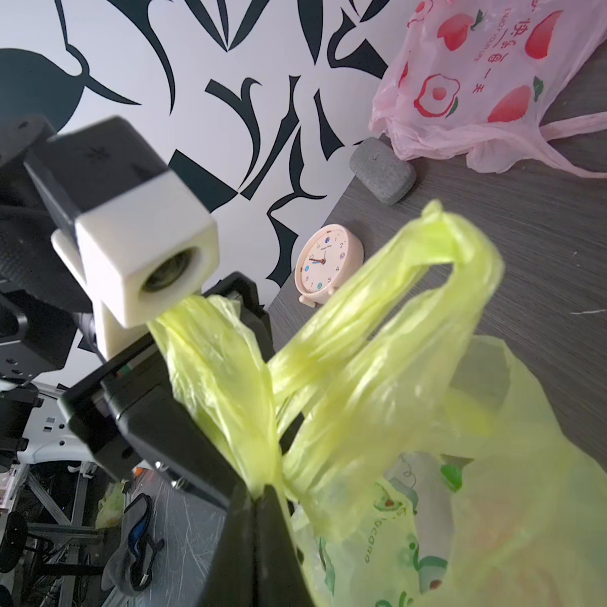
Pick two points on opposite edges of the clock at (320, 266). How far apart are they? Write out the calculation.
Actual span ≈ 12.6 cm
Endpoints: (298, 289), (353, 234)
Span in pixels = √((353 − 298)² + (289 − 234)²) = 78 px
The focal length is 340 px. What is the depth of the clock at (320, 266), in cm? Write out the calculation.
Distance from the camera = focal length × actual span / span in pixels = 340 × 12.6 / 78 = 54.9 cm
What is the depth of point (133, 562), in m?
0.722
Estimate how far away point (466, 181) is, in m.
0.431
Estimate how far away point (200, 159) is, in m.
0.601
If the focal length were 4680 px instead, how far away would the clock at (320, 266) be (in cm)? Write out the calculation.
Distance from the camera = focal length × actual span / span in pixels = 4680 × 12.6 / 78 = 756.0 cm
